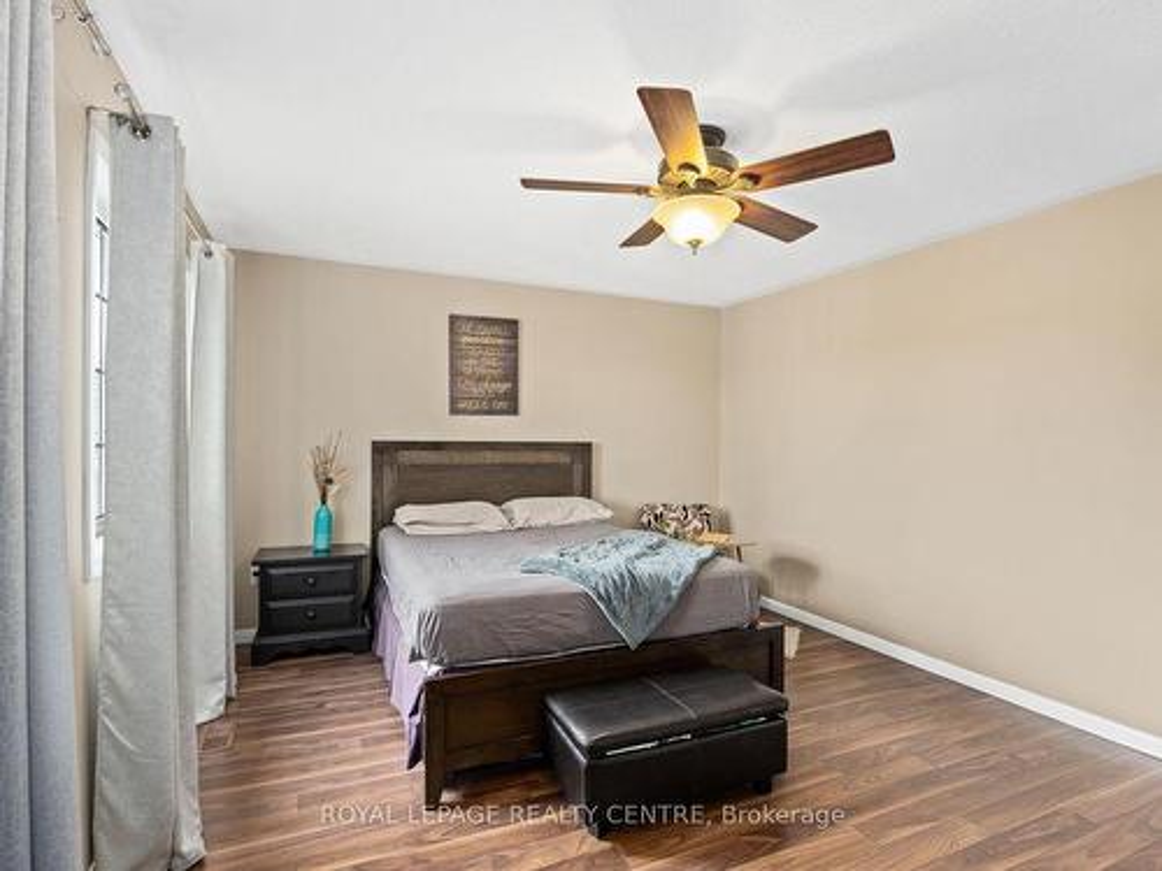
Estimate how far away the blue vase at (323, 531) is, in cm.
392.2
